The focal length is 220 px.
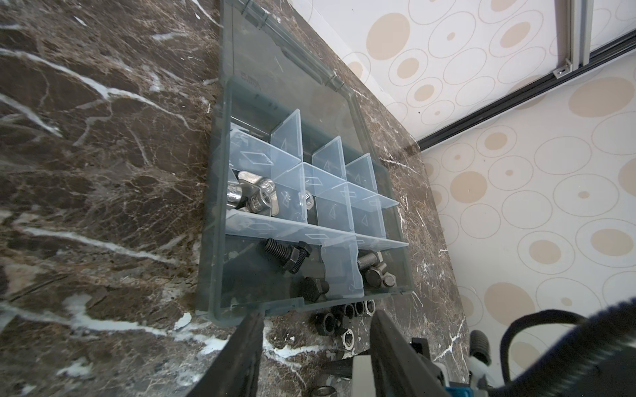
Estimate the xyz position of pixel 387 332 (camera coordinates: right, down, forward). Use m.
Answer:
(0.025, 0.044, 0.079)

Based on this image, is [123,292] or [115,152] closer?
[123,292]

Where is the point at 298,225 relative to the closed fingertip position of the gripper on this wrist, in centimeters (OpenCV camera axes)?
(-1.4, -2.8, 10.2)

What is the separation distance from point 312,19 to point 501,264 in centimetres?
78.3

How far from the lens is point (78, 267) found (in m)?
0.135

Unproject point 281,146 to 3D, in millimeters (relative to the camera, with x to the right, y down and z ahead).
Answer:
(-40, -56, 259)

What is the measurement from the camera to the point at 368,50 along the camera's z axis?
580 millimetres

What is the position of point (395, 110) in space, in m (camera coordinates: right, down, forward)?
(0.268, -0.274, 0.750)

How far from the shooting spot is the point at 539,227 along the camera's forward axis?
1.965ft

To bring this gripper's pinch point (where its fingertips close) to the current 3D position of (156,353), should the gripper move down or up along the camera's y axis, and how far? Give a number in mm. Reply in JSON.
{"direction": "down", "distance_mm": 46}

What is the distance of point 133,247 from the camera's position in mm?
156

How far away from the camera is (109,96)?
0.175 metres

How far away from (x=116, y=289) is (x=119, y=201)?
0.056 metres

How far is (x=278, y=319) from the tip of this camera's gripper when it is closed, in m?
0.141

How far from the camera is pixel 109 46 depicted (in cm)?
18.6

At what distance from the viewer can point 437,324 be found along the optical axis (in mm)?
465

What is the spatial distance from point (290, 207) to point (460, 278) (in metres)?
0.704

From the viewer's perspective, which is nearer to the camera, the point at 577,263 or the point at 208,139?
the point at 208,139

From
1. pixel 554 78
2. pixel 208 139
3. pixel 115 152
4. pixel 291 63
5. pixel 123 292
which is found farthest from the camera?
pixel 554 78

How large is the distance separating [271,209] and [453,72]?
0.703m

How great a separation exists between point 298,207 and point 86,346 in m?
0.161

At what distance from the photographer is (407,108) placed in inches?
29.24

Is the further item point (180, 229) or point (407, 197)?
point (407, 197)

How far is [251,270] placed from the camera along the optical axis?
0.698 ft

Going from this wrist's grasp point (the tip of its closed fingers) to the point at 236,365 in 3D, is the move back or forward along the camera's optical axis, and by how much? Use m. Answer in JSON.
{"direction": "back", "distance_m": 0.028}

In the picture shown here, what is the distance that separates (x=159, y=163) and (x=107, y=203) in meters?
0.045

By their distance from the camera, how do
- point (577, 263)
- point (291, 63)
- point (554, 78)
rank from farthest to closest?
point (554, 78) > point (577, 263) > point (291, 63)
